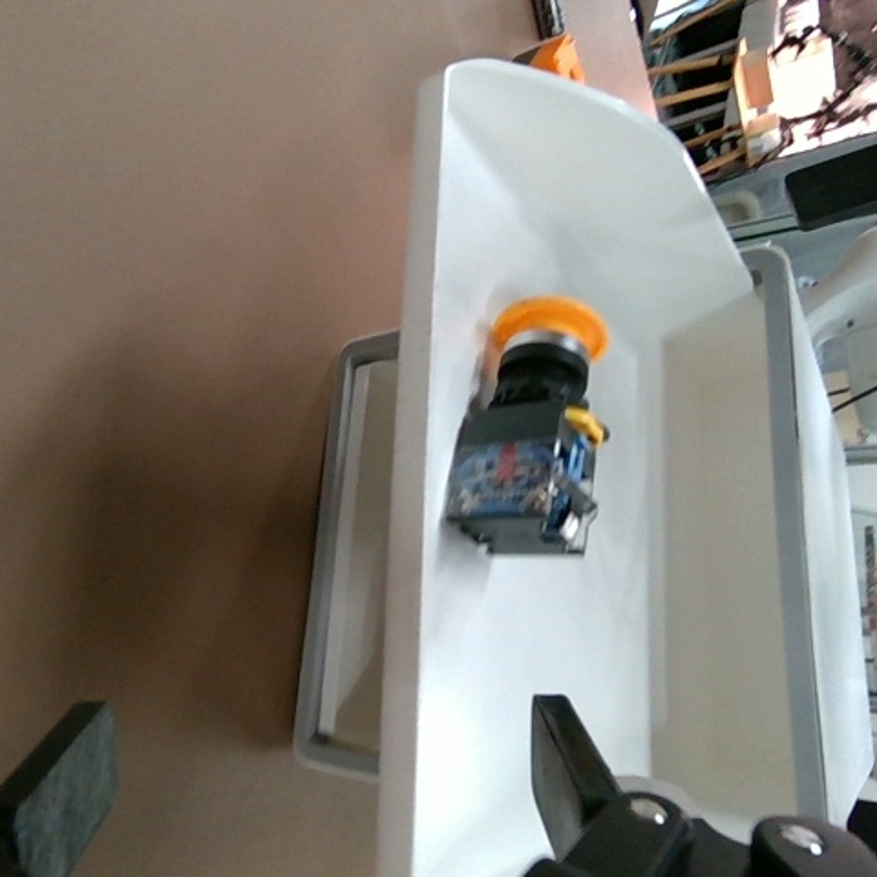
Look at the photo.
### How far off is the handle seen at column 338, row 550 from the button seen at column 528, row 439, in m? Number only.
0.279

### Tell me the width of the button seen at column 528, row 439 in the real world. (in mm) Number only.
44

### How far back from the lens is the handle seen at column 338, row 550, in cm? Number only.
47.2

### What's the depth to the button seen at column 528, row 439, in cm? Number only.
21.2

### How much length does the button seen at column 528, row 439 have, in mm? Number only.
87

